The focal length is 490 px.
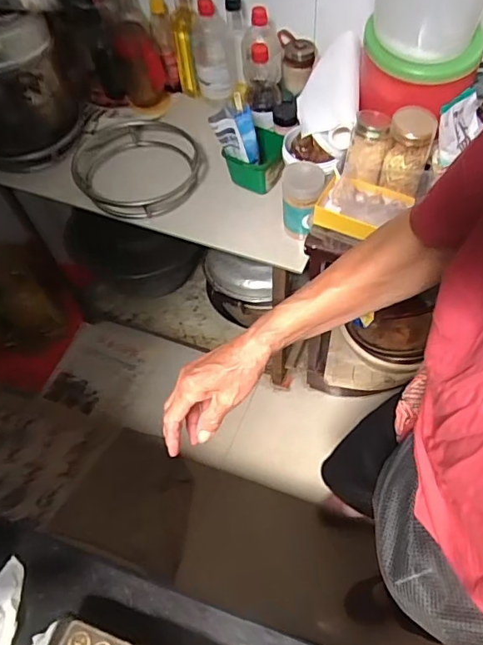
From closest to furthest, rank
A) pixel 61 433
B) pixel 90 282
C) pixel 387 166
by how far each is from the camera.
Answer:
pixel 387 166 → pixel 61 433 → pixel 90 282

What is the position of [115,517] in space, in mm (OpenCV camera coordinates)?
(-321, 518, 1300)

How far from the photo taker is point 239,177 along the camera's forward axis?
1.085m

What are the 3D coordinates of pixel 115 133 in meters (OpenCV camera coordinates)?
(-0.264, -0.408, 1.186)

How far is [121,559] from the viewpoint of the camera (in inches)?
49.72

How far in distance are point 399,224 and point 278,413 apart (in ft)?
3.502

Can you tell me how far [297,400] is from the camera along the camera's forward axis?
4.755ft

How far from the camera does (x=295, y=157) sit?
3.274 feet

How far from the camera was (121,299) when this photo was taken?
159.2 cm

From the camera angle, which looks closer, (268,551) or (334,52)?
(334,52)

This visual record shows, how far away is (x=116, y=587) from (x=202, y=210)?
0.755m

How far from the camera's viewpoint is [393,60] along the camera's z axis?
855 mm

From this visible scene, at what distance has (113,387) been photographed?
5.050ft

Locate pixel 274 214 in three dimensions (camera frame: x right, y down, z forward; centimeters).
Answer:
(8.1, -22.8, 109.0)

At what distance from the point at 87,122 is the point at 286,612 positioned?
132.7 cm

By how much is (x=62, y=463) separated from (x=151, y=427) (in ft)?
0.846

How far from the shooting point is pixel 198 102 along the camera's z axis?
4.290 ft

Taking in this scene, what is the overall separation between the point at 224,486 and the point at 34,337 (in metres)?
0.749

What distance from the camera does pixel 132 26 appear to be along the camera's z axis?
3.929 ft

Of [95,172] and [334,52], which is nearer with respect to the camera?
[334,52]

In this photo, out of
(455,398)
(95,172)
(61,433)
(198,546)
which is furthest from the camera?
(61,433)

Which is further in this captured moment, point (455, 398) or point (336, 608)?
point (336, 608)

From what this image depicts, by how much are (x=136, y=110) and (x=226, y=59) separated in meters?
0.247
